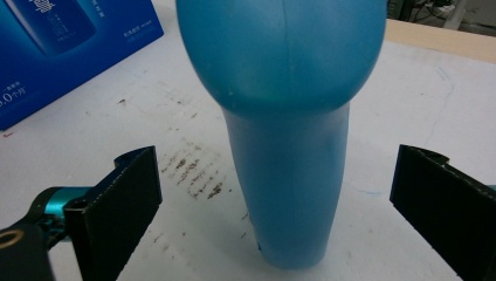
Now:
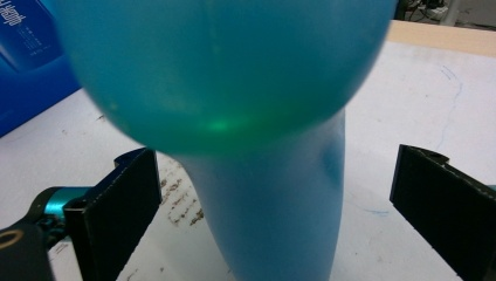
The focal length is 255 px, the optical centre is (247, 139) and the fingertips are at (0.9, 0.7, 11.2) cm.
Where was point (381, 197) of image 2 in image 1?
[375, 180]
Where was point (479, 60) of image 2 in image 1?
[472, 63]
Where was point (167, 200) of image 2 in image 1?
[187, 177]
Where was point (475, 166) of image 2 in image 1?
[461, 161]
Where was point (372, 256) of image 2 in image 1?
[364, 229]
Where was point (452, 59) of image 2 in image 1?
[447, 61]
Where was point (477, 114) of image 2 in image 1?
[465, 112]
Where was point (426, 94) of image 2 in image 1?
[421, 92]
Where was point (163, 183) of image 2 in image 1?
[182, 162]
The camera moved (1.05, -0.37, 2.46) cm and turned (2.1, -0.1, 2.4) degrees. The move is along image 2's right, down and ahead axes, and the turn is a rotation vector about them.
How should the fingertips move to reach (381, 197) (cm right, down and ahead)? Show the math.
Match in image 1: (375, 180)
Lens distortion: small
Without the rotation = (375, 180) rotated by (-2.1, 0.1, -2.4) degrees = (378, 184)
Disparity in y = 184 - 197 = -13 px
Pixels from centre = 184 - 139 = 45 px
Depth = (focal length × move down - pixels from centre × move ahead) / disparity = (255 × (-0.37) - 45 × 2.46) / (-13) = (-94.35 - 110.7) / (-13) = -205.05 / (-13) = 15.8 cm
Right of the camera = (x - centre x) × depth / focal length = (381 - 247) × 15.8 / 255 = 8.3 cm
Down from the camera = (y - centre y) × depth / focal length = (197 - 139) × 15.8 / 255 = 3.6 cm
From the fingertips = (right, down, depth) - fingertips = (8.3, 3.6, 15.8) - (0.9, 0.7, 11.2) = (7.4, 2.9, 4.6) cm
Is that point where the fingertips would close? no
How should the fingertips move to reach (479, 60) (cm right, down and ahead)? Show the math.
Match in image 1: (472, 63)
Lens distortion: small, but there's too little parallax to triangulate reliably
Depth ≈ 23.0 cm
Right of the camera ≈ 21.1 cm
Down from the camera ≈ -7.2 cm
From the fingertips = (right, down, depth) - fingertips = (21.1, -7.2, 23.0) - (0.9, 0.7, 11.2) = (20.2, -7.9, 11.8) cm
Is that point where the fingertips would close? no
